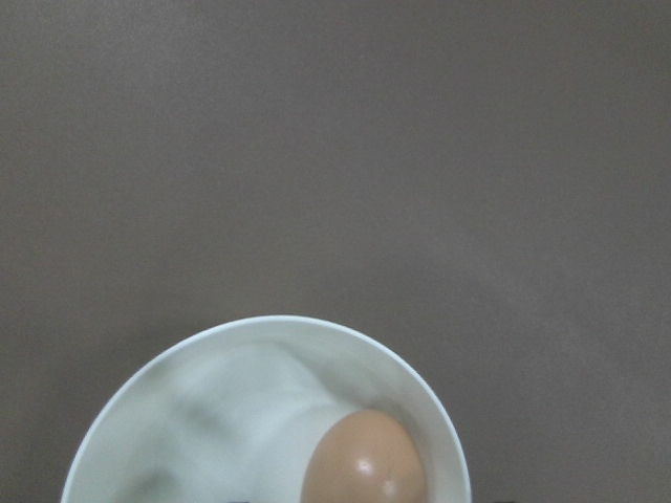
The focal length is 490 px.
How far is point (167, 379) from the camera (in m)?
0.159
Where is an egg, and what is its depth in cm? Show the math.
Position in the image: (364, 461)
Opposite edges: (311, 456), (418, 456)
Size in the image = 418 − 311 = 107 px
Physical size ≈ 3.6 cm
Distance from the camera = focal length × physical size / size in the image = 490 × 3.6 / 107 = 16.5 cm
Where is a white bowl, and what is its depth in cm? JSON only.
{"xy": [222, 419], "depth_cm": 17.9}
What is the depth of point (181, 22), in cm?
19.1
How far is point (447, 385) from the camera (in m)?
0.200
